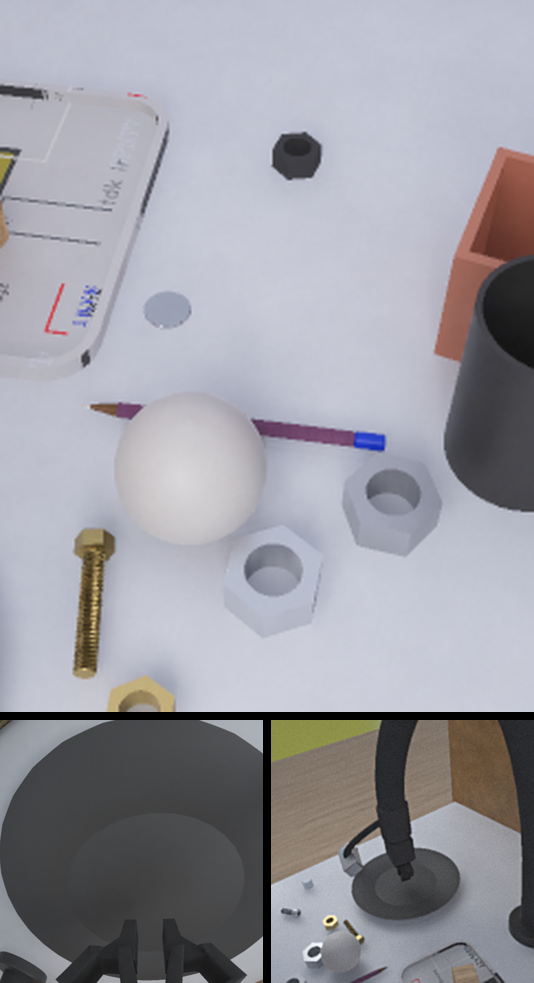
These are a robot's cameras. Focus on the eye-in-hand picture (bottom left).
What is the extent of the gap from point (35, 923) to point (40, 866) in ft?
0.20

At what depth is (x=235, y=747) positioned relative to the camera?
0.07 meters

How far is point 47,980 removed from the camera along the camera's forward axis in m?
0.24

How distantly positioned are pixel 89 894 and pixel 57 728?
0.11 meters

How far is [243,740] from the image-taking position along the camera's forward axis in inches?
2.49

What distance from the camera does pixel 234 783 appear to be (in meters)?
0.08

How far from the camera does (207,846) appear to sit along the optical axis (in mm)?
104

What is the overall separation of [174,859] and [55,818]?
0.07 m

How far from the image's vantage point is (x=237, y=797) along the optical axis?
0.08 meters

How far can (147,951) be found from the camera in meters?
0.16

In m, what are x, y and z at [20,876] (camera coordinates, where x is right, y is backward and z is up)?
(-0.078, -0.111, -0.017)

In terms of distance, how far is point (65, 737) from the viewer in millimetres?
82

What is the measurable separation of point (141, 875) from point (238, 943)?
12.5 centimetres

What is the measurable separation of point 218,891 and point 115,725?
12.3 cm

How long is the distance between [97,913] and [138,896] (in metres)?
0.04

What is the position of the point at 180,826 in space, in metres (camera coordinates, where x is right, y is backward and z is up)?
(0.027, -0.099, 0.014)

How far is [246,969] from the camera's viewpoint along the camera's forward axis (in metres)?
0.20

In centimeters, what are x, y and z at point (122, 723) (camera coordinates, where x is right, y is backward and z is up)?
(-0.5, -6.6, 5.6)
